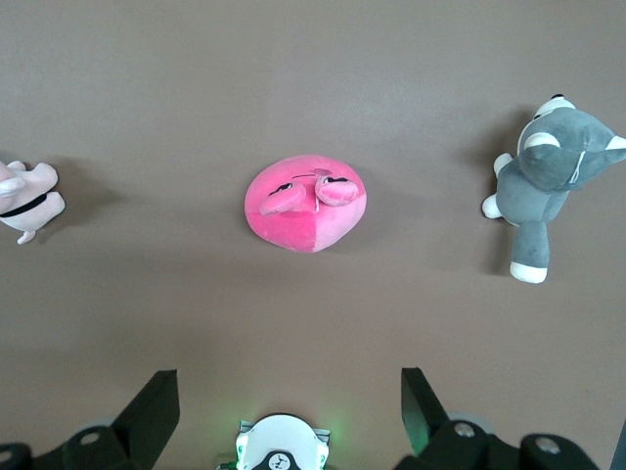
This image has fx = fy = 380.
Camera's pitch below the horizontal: 78°
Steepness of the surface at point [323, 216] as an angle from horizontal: 33°
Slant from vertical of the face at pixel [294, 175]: 20°
